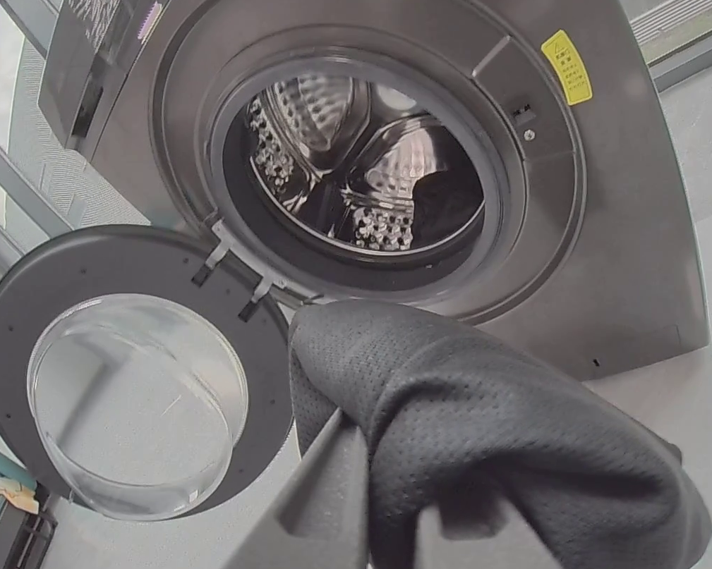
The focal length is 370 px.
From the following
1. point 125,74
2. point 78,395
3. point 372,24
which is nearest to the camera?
point 372,24

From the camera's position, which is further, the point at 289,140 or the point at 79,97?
the point at 289,140

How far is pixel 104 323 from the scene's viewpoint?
409 mm

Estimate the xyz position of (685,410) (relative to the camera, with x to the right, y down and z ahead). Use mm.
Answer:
(438, 197, 387)

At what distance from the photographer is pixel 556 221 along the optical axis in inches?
12.04

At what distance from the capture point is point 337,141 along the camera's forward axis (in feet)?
2.102

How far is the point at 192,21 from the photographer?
24.3 cm

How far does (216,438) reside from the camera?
1.664ft

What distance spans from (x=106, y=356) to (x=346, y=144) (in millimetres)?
512

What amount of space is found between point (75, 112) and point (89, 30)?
0.398 feet

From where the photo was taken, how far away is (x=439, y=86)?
0.790 ft

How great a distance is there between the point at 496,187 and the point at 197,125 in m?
0.305

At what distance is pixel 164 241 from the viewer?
0.424 m

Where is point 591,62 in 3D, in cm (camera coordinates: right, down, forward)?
(16.0, -14.4, 18.7)

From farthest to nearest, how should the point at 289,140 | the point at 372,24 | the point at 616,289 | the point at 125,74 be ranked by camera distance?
1. the point at 289,140
2. the point at 616,289
3. the point at 125,74
4. the point at 372,24

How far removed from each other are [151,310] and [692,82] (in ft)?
4.069

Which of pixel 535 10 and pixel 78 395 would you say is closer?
pixel 535 10

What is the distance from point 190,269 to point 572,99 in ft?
1.455

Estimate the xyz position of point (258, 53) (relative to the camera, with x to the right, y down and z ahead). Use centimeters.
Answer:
(-8.5, -18.8, 26.1)

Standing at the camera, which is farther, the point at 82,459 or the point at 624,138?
the point at 82,459

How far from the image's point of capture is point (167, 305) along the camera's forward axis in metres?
0.440

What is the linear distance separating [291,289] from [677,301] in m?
0.496

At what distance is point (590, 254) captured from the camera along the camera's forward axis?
0.319 metres
